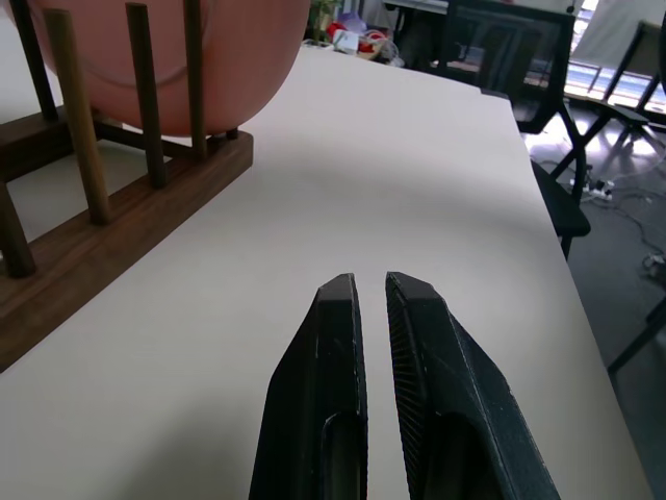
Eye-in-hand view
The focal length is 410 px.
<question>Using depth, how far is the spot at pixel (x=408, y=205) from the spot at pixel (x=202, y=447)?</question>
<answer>0.194 m.</answer>
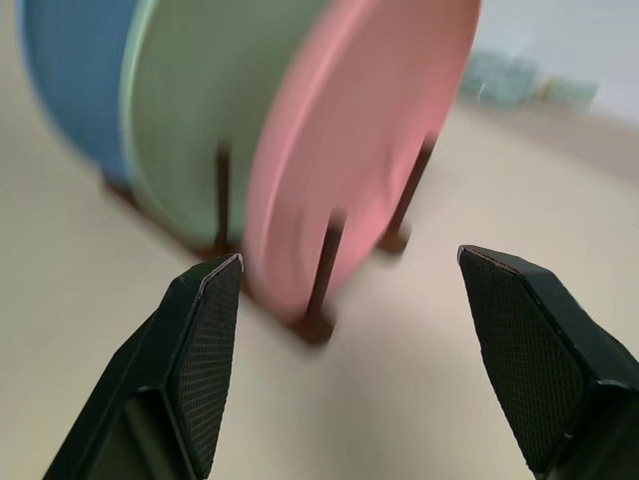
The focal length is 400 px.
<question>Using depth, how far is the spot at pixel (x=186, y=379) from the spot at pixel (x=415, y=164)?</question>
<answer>0.229 m.</answer>
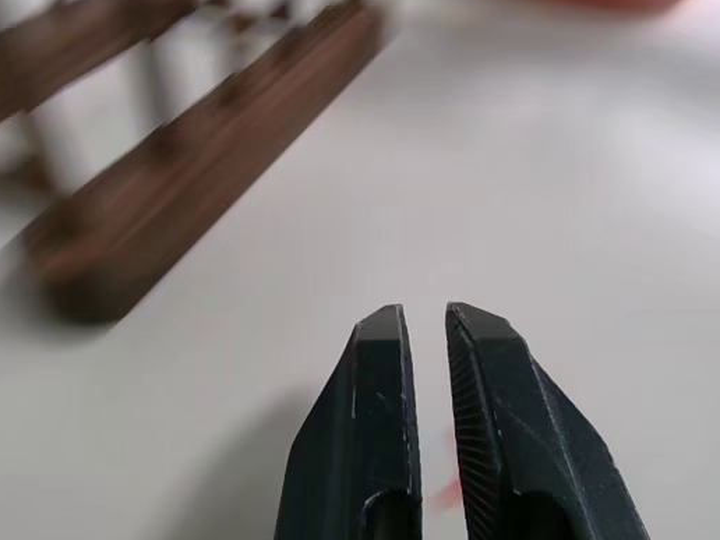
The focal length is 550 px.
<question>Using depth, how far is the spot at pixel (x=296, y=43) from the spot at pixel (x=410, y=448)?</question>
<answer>0.213 m.</answer>
